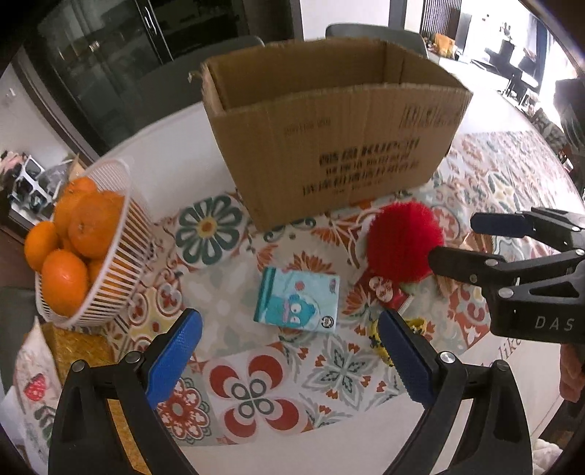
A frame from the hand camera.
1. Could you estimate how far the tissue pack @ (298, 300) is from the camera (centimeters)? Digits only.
18.8
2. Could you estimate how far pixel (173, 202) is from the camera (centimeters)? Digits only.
28.1
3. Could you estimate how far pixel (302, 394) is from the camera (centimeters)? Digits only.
18.0
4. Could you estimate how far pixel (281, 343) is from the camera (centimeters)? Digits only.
20.1
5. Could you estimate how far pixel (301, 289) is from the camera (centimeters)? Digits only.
19.1
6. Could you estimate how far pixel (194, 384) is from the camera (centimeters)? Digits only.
18.9
